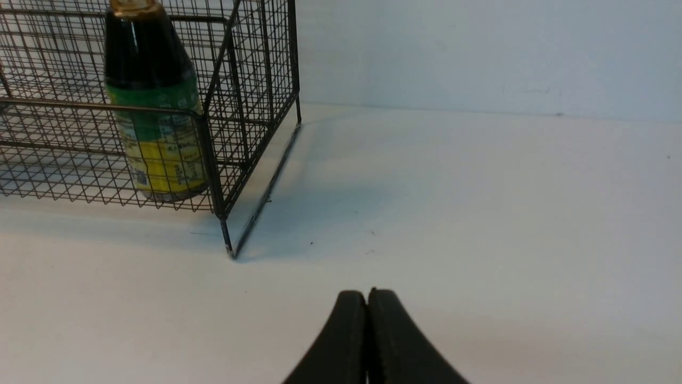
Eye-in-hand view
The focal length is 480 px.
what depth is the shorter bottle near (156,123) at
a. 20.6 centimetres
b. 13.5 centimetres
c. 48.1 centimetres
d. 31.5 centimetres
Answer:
d.
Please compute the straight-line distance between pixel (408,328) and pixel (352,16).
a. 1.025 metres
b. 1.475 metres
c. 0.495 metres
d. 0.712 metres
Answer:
c.
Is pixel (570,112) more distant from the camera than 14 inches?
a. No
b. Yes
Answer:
b.
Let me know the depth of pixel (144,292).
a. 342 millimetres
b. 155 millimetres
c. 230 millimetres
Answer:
a.
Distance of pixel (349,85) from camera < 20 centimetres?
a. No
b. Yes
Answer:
a.
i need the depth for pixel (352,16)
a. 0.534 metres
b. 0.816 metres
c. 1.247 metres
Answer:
a.
